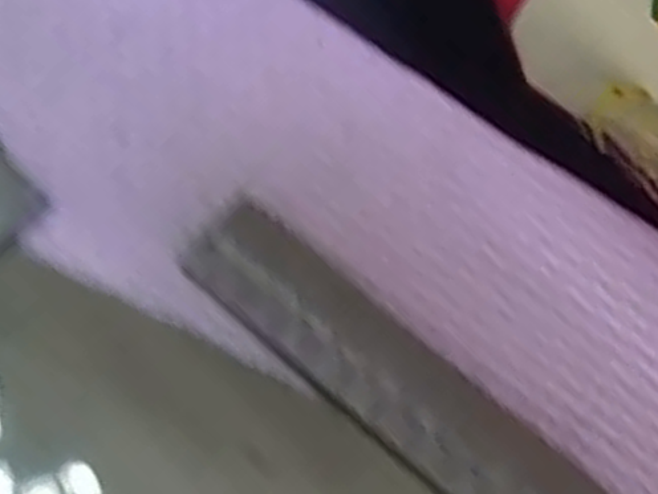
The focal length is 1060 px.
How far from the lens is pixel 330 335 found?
0.633ft

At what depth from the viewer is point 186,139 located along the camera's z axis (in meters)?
0.21

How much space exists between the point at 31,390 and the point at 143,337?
0.02 m

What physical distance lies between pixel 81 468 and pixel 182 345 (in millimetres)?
29

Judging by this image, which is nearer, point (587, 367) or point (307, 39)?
point (587, 367)

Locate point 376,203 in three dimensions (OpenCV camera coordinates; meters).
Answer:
(0.009, -0.009, 0.212)

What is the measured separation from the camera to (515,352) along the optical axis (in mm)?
202

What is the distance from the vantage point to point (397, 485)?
191 mm

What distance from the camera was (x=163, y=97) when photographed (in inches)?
8.58

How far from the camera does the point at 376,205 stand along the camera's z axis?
212mm

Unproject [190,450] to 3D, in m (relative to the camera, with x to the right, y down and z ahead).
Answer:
(-0.025, 0.037, 0.192)

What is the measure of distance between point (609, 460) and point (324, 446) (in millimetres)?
52

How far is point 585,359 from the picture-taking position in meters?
0.20

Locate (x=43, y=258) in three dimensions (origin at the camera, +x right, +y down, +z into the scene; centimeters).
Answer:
(-5.5, 0.2, 20.3)

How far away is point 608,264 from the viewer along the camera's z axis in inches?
8.24

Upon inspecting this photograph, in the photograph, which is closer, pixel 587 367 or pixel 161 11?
pixel 587 367

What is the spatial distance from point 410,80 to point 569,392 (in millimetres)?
71

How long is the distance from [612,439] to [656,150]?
0.09 m

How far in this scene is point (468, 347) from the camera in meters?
0.20

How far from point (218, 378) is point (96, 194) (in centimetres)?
4.5
